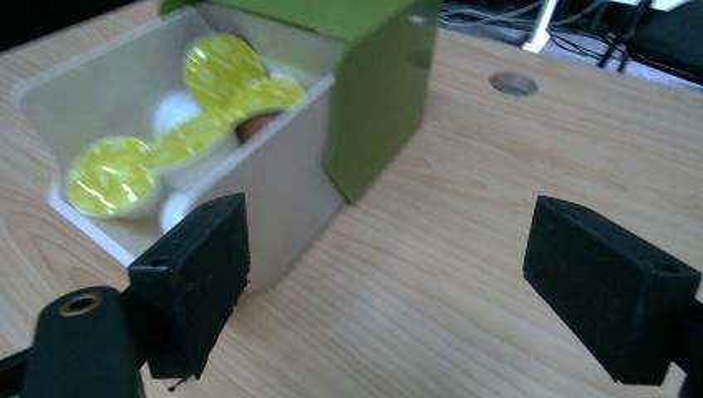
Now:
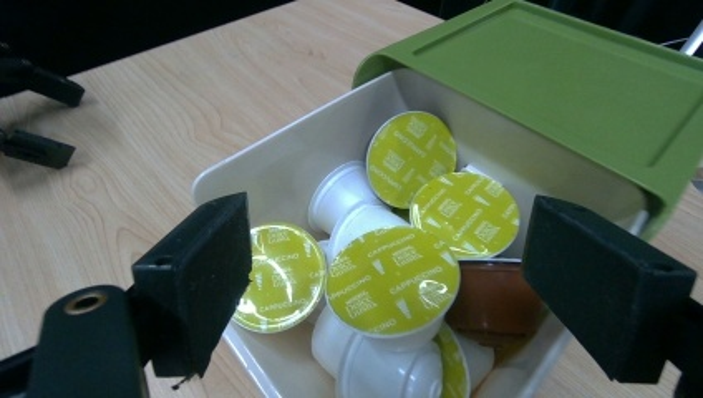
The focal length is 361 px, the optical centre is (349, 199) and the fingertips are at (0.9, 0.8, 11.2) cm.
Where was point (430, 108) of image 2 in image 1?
[230, 30]
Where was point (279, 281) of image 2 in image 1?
[119, 178]
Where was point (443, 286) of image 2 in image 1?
[220, 132]
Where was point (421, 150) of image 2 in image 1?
[230, 65]
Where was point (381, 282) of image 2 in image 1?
[180, 143]
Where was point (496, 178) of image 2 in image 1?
[293, 77]
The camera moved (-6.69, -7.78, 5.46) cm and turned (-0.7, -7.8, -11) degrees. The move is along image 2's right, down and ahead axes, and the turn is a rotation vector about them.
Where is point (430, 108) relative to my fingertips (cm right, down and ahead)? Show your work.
In image 1: (230, 30)
Lens distortion: small
With the camera's turn undone = (230, 30) rotated by (0.7, 7.8, 11) degrees = (315, 15)
Parallax in x = 315 - 430 = -115 px
Pixels from centre = 315 - 349 = -34 px
Depth = (focal length * move right - pixels from centre * move ahead) / parallax = (361 * (-6.69) - (-34) * 5.46) / (-115) = (-2415.09 - (-185.64)) / (-115) = -2229.45 / (-115) = 19.4 cm
Right of the camera = (x - centre x) * depth / focal length = (430 - 349) * 19.4 / 361 = 4.4 cm
Down from the camera = (y - centre y) * depth / focal length = (108 - 199) * 19.4 / 361 = -4.9 cm
Offset = (right, down, depth) - fingertips = (4.4, -4.9, 19.4) - (0.9, 0.8, 11.2) = (3.5, -5.7, 8.2) cm
If I closed now, would that point be between the fingertips? no
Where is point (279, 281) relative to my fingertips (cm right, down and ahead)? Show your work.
In image 1: (119, 178)
Lens distortion: small
With the camera's turn undone = (119, 178) rotated by (0.7, 7.8, 11) degrees = (190, 139)
Parallax in y = 139 - 281 = -142 px
Pixels from centre = 139 - 199 = -60 px
Depth = (focal length * move down - pixels from centre * move ahead) / parallax = (361 * (-7.78) - (-60) * 5.46) / (-142) = (-2808.58 - (-327.6)) / (-142) = -2480.98 / (-142) = 17.5 cm
Right of the camera = (x - centre x) * depth / focal length = (279 - 349) * 17.5 / 361 = -3.4 cm
Down from the camera = (y - centre y) * depth / focal length = (281 - 199) * 17.5 / 361 = 4.0 cm
Offset = (right, down, depth) - fingertips = (-3.4, 4.0, 17.5) - (0.9, 0.8, 11.2) = (-4.3, 3.2, 6.3) cm
If I closed now, would that point be between the fingertips? no
